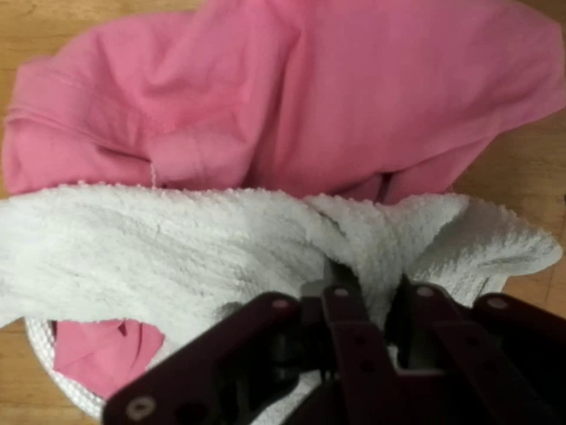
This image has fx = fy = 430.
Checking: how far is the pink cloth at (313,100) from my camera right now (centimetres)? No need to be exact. 17 cm
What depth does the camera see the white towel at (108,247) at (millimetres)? 175 mm
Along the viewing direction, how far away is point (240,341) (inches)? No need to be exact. 4 in
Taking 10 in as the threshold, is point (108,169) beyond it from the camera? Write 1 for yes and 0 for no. 0
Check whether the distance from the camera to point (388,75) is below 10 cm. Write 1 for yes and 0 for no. 0
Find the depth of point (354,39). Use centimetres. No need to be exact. 16 cm
